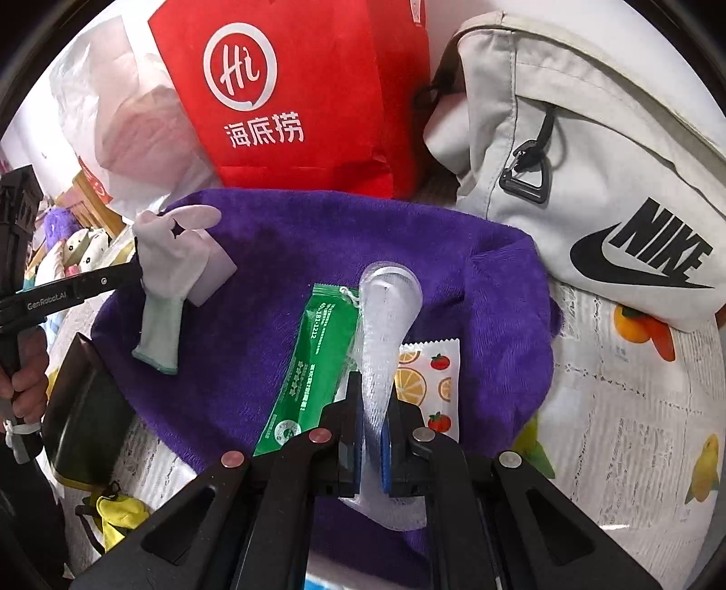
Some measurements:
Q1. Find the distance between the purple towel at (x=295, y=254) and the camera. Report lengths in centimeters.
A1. 21.8 centimeters

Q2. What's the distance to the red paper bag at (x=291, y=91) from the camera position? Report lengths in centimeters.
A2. 14.8 centimeters

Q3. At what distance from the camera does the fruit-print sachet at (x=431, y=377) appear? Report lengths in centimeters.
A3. 14.2 centimeters

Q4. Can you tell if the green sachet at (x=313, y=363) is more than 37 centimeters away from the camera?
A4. No

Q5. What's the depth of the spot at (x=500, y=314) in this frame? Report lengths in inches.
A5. 5.4 inches

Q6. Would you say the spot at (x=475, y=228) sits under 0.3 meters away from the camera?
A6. Yes

